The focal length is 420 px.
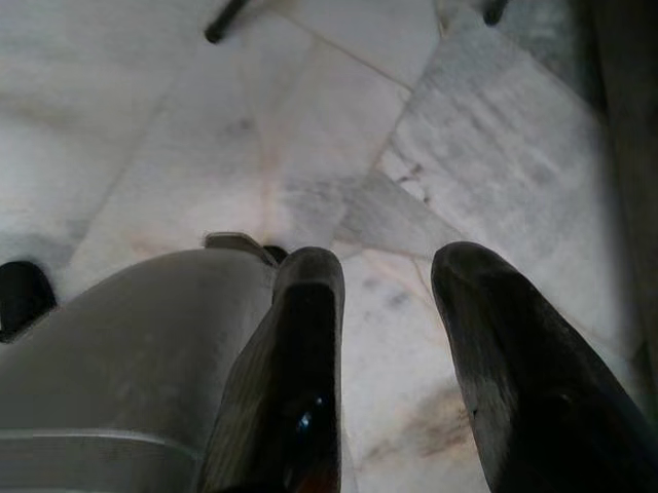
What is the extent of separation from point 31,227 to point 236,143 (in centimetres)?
30.9

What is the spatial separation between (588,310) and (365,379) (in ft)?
1.280

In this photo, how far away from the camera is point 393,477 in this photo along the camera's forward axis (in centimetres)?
64.8

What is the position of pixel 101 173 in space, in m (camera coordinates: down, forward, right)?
(-0.097, 0.582, -0.324)

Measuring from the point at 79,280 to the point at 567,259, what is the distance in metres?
0.747

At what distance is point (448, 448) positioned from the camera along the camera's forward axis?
656 mm

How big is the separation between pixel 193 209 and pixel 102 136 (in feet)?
0.531

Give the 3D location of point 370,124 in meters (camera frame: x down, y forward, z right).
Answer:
(-0.176, 0.625, 0.060)

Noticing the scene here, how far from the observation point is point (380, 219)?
63.1 cm

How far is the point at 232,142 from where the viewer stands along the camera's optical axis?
1.973ft

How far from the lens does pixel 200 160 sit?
597 mm

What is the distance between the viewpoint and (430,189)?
25.17 inches

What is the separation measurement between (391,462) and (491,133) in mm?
542

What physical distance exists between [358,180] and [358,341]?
24.5cm

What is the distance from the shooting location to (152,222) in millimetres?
591

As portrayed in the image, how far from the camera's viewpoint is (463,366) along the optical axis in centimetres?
8.5

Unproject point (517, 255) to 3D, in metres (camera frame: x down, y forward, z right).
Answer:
(0.022, 0.662, 0.300)

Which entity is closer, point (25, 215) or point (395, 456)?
point (25, 215)

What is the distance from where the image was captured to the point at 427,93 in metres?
0.633
